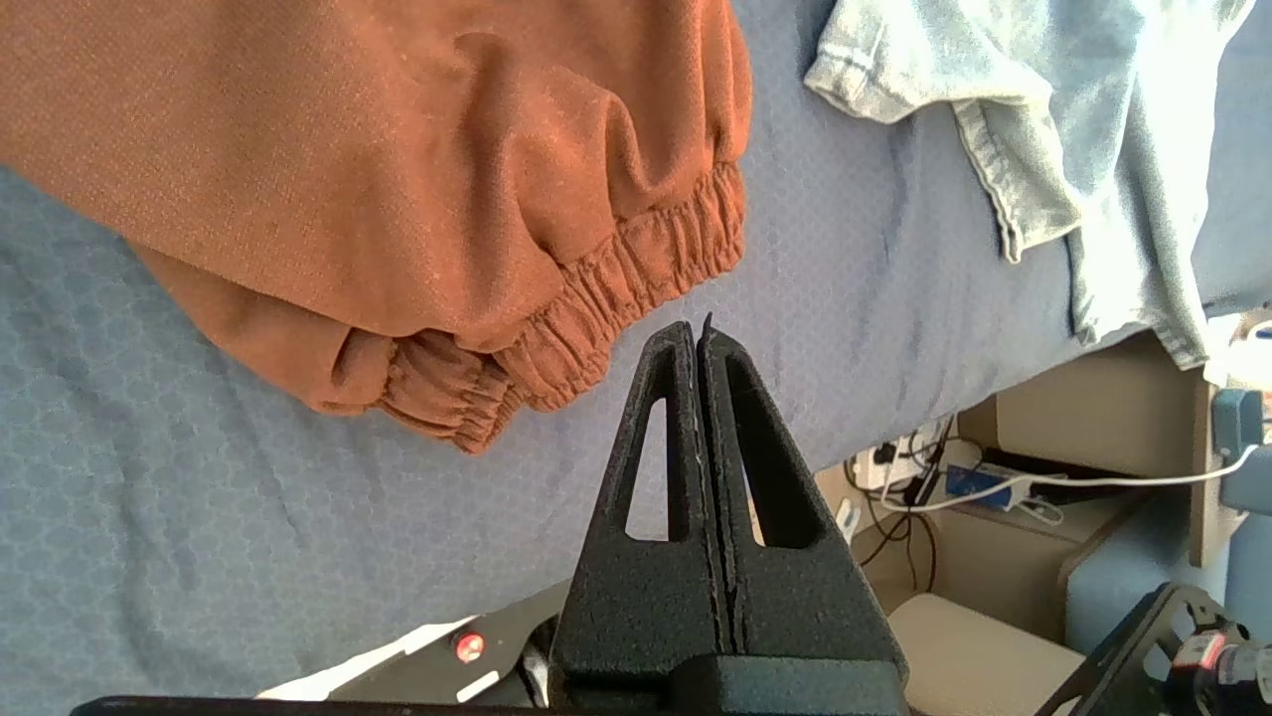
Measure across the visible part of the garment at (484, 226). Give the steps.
Actual size: about 17.4 cm
Edge pixels: (107, 226), (740, 226)
Size in the image = 740 - 107 = 633 px
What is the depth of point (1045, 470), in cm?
122.2
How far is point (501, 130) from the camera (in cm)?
17.0
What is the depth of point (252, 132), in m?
0.146
